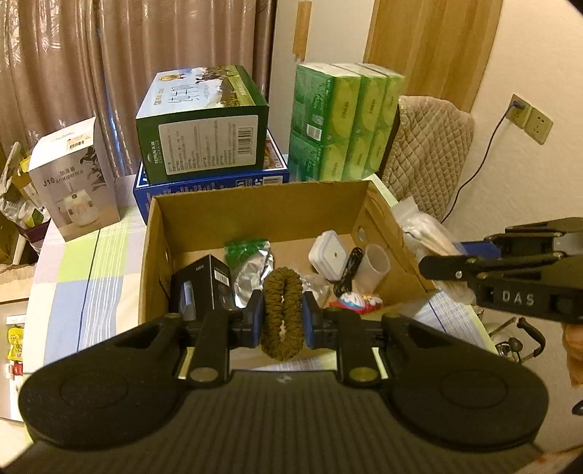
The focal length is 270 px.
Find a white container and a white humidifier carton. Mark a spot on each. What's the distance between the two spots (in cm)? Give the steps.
White container: pixel (328, 255), depth ≈ 40.7 cm
White humidifier carton: pixel (69, 170), depth ≈ 33.7 cm
Gap across the image ≈ 44.3 cm
Depth gap = 40.7 − 33.7 = 7.0 cm
Distance = √(gap across the image² + depth gap²) = √(44.3² + 7.0²) = 44.8 cm
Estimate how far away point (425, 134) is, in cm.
68.0
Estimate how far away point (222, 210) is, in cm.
38.9
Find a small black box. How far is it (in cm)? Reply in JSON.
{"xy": [201, 288], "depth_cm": 32.3}
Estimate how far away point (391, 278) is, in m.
0.381
